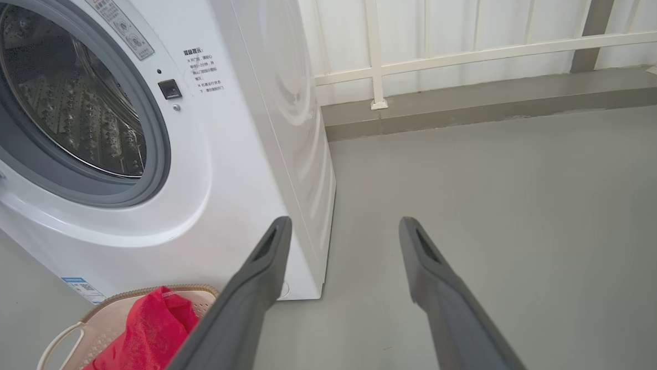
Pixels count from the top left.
camera-to-spot at (x=308, y=162) distance (mm): 568
camera-to-white railing at pixel (x=481, y=54) distance (mm): 1054
camera-to-spot at (x=163, y=42) distance (mm): 289
camera-to-spot at (x=550, y=208) distance (mm): 634
camera-to-spot at (x=144, y=317) distance (mm): 427
camera-to-spot at (x=268, y=340) distance (mm): 527
lens-to-spot at (x=625, y=355) distance (mm): 374
